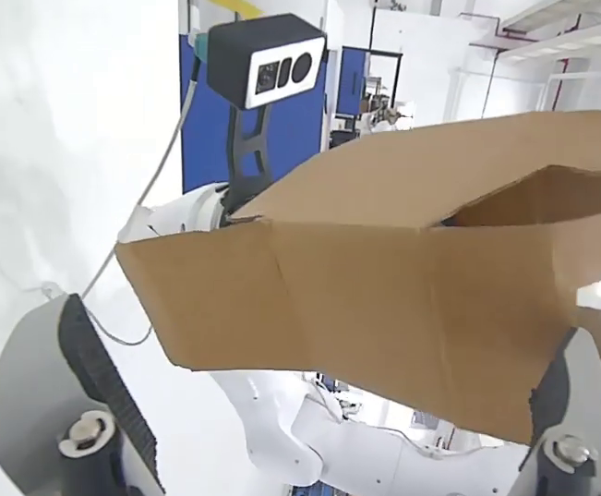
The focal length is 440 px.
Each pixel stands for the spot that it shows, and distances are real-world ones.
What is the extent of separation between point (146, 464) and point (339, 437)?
16.41 inches

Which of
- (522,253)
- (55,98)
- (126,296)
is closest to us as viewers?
(522,253)

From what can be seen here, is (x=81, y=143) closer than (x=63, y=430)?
No

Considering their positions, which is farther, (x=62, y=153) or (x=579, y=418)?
(x=62, y=153)

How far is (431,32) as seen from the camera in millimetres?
7573

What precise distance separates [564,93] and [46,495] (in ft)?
30.14

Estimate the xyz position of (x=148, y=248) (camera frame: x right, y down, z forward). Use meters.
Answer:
(-0.076, 0.001, 0.227)

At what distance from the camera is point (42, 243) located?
390 mm

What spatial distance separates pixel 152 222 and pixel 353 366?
0.725ft

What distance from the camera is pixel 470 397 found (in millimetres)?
151

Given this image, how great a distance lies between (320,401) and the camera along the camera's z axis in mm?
481

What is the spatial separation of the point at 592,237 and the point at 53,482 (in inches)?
5.57

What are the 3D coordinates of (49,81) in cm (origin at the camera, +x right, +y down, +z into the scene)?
(-20.3, -13.3, 38.4)

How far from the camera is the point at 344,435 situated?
1.536ft

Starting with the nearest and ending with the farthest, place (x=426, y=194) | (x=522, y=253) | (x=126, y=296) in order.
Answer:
(x=522, y=253) → (x=426, y=194) → (x=126, y=296)

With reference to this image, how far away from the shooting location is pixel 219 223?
0.31 meters

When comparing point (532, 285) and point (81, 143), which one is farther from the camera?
point (81, 143)

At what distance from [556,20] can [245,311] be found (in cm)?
909.0

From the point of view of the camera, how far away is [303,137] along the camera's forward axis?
3.787 ft

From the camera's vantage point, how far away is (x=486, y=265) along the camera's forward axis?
12.6 centimetres

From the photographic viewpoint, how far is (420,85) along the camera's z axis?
782.2cm

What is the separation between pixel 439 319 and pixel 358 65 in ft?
10.89

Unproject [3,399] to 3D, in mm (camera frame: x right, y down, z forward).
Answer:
(-59, 30, 86)
